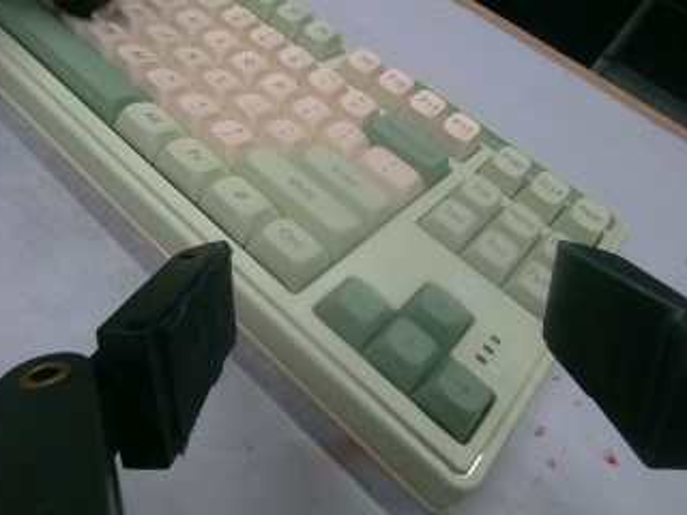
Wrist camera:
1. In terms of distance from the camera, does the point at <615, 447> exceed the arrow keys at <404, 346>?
Yes.
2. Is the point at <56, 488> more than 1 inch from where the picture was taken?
Yes.
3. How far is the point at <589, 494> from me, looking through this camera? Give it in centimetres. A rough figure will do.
Approx. 15 centimetres.
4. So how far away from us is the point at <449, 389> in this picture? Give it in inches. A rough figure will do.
Approx. 5 inches.
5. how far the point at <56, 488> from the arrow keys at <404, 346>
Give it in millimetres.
Approx. 98 millimetres.
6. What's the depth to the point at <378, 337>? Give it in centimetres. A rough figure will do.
Approx. 14 centimetres.
